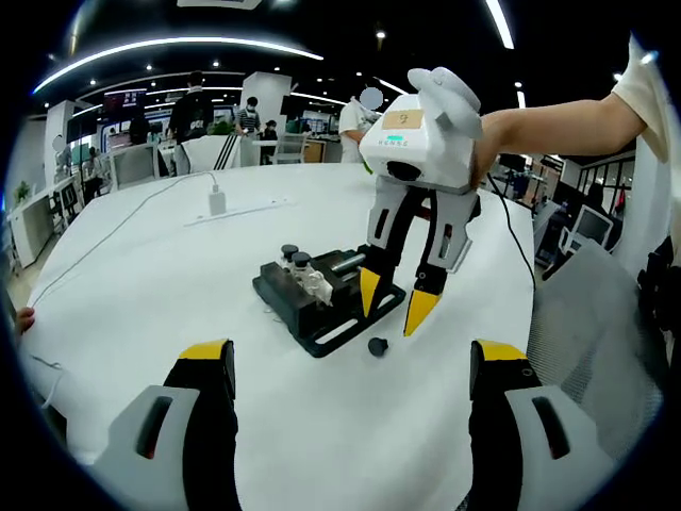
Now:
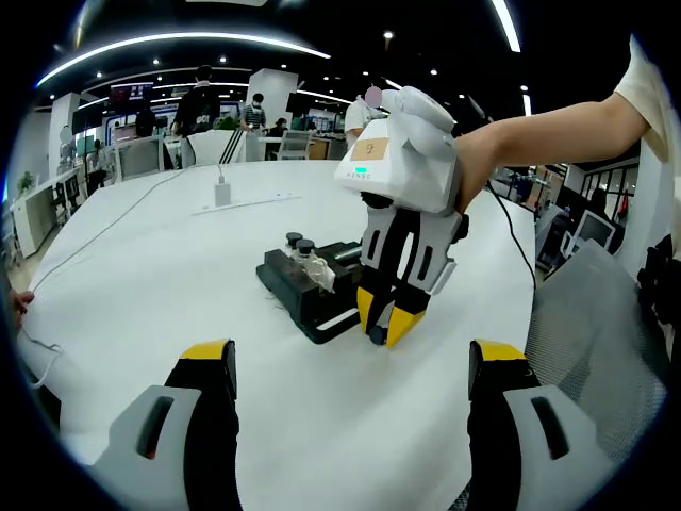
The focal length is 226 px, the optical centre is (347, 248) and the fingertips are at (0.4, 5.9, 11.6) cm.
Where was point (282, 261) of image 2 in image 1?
[278, 275]
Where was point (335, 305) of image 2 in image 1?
[334, 317]
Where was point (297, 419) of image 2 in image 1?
[297, 432]
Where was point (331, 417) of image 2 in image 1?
[332, 429]
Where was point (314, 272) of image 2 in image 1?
[311, 285]
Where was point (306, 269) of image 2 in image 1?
[303, 283]
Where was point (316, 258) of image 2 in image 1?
[313, 271]
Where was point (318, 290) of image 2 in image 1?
[316, 304]
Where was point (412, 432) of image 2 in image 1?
[413, 438]
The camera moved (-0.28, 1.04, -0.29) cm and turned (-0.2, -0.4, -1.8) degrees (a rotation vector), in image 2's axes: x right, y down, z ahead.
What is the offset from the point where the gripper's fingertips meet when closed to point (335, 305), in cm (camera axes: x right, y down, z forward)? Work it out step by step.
In image 1: (334, 317)
Lens distortion: too large to triangulate
Depth ≈ 23.2 cm
Right of the camera ≈ -1.3 cm
Down from the camera ≈ 6.0 cm
From the fingertips = (right, down, depth) − fingertips = (-1.3, 6.0, 23.2) − (0.4, 5.9, 11.6) = (-1.7, 0.1, 11.6) cm
Between the fingers? no
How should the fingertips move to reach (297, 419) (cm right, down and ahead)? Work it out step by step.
In image 1: (297, 432)
Lens distortion: too large to triangulate
Depth ≈ 12.6 cm
Right of the camera ≈ -3.7 cm
Down from the camera ≈ 12.5 cm
From the fingertips = (right, down, depth) − fingertips = (-3.7, 12.5, 12.6) − (0.4, 5.9, 11.6) = (-4.1, 6.6, 1.0) cm
Between the fingers? no
